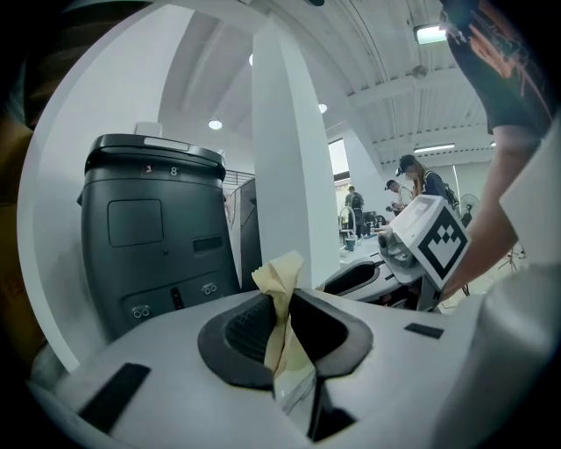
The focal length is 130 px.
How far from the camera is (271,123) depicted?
16.52 inches

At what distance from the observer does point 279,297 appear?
92mm

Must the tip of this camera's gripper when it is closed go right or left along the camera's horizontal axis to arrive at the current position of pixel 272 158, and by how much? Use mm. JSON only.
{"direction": "left", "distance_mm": 37}

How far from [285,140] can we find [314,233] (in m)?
0.30

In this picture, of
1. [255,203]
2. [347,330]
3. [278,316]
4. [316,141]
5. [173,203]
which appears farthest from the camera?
[255,203]

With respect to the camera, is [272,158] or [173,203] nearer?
[173,203]

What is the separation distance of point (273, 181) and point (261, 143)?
181 millimetres

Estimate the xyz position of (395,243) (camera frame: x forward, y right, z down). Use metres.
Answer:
(0.138, 0.149, 0.027)

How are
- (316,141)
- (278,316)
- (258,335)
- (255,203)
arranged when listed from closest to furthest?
(258,335) → (278,316) → (316,141) → (255,203)

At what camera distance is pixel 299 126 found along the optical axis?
0.35 meters

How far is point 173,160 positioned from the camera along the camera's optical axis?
0.32 metres

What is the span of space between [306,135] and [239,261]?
88.2 cm

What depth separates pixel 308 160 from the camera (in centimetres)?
36.3

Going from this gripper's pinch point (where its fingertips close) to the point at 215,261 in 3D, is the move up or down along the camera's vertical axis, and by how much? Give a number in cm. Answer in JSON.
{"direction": "down", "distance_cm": 8.9}

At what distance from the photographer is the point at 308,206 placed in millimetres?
353

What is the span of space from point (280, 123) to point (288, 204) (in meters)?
0.29

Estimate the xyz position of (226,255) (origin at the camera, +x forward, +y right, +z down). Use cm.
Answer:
(49.5, -21.4, 13.1)

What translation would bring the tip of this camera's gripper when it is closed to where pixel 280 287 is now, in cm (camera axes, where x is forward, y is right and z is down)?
(-2.0, -0.8, -0.7)

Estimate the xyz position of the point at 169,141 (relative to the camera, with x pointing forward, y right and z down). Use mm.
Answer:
(276, -317, -233)

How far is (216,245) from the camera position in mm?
461

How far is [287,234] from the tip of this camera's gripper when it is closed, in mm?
301

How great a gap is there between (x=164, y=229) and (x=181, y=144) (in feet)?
0.84

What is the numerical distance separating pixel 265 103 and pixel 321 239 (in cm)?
58.0

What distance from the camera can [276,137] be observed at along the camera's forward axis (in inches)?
16.02

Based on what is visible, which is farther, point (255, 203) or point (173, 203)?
point (255, 203)

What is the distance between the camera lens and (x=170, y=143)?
0.28m

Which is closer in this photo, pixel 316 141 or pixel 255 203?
pixel 316 141
